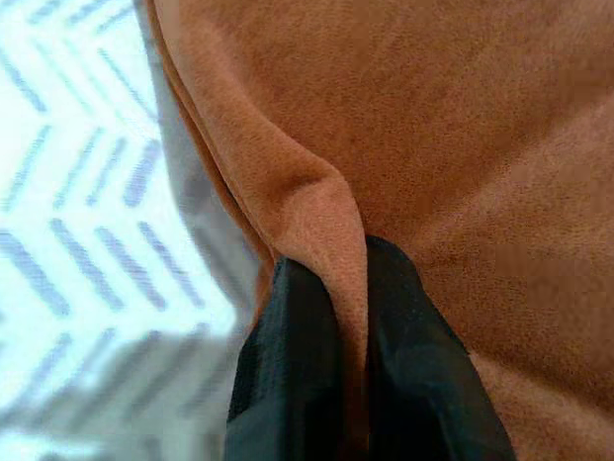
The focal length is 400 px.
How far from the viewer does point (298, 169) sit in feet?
0.28

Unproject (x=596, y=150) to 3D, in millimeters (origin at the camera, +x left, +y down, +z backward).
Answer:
(-64, -18, -87)

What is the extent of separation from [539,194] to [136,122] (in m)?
0.12

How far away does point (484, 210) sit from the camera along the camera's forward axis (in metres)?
0.09

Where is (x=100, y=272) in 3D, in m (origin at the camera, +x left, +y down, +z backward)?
(0.061, 0.012, -0.118)

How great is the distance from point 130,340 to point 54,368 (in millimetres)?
20

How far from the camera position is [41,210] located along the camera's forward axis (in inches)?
4.60

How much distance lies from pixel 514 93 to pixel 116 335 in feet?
0.40

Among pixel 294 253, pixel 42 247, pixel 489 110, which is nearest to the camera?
pixel 294 253

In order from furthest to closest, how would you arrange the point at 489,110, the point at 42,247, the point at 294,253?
1. the point at 42,247
2. the point at 489,110
3. the point at 294,253

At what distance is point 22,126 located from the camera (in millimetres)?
121

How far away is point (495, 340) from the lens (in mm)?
81

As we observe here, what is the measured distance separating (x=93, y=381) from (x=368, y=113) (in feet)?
0.34

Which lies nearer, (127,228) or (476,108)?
(476,108)

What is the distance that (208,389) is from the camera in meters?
0.12

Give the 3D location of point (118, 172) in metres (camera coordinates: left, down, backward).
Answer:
(0.060, -0.018, -0.126)

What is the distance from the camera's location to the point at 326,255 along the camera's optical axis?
0.07 m

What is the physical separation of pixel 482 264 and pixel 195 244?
83 mm

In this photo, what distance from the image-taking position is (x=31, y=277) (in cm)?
11.2

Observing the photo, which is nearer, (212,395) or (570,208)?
(570,208)

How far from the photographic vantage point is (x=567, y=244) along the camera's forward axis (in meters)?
0.08

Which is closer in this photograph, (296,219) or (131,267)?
(296,219)

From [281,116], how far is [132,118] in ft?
0.19
